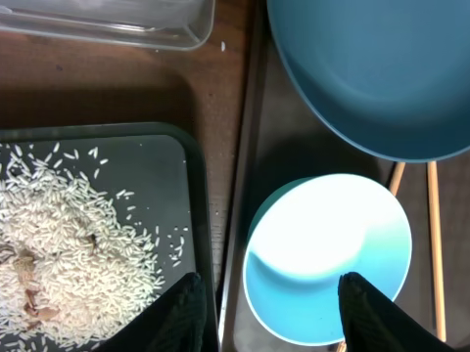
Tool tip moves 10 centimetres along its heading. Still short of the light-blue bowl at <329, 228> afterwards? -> yes
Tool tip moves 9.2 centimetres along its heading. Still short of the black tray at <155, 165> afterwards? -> yes
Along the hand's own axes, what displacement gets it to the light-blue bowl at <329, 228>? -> right by 4.7 centimetres, then down by 7.3 centimetres, then forward by 13.4 centimetres
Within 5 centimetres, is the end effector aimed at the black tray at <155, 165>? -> no
